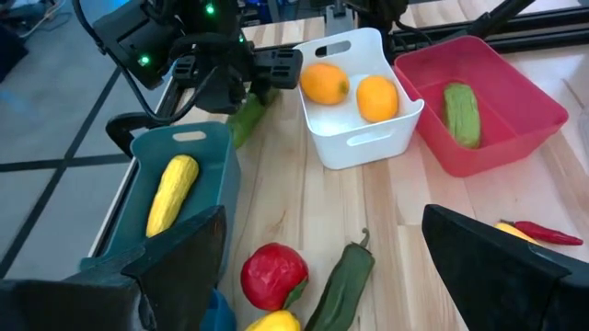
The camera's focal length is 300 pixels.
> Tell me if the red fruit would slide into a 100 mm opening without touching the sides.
yes
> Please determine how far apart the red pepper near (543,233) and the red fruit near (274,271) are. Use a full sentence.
The red fruit near (274,271) lies at a distance from the red pepper near (543,233) of about 280 mm.
